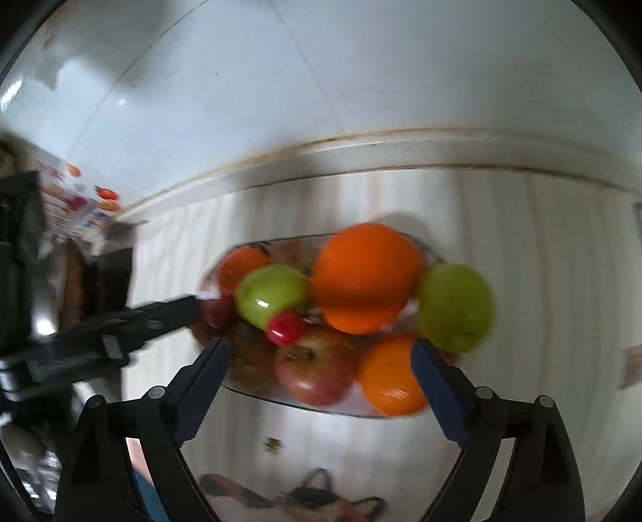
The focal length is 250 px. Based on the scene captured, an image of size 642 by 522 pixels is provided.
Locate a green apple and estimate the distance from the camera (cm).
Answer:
(271,295), 17.7 cm

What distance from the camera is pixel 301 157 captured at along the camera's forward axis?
24.9cm

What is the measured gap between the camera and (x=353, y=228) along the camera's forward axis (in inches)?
6.82

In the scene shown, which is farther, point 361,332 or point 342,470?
point 342,470

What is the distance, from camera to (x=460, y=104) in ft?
0.504

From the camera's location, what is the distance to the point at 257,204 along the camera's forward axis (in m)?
0.304

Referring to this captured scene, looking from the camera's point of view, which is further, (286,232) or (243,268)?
(286,232)

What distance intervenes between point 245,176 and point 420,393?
29.6 cm

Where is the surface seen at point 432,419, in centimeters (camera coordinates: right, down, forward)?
(10.1, 13.0, 17.6)

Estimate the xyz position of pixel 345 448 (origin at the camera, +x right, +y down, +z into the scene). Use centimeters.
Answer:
(2.5, 17.0, 19.6)

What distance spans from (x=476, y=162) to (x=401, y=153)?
8.6 centimetres

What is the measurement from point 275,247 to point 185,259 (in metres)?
0.181

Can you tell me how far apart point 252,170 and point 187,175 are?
0.116 metres

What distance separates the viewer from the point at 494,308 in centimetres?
12.3

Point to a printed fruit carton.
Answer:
[76,201]

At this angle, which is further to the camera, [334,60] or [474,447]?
[334,60]

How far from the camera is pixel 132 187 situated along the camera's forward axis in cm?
32.1

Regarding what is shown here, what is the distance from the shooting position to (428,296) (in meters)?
0.140

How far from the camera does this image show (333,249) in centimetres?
16.8

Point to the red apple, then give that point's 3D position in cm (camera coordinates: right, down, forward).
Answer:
[317,370], at (-0.1, 6.5, 15.7)
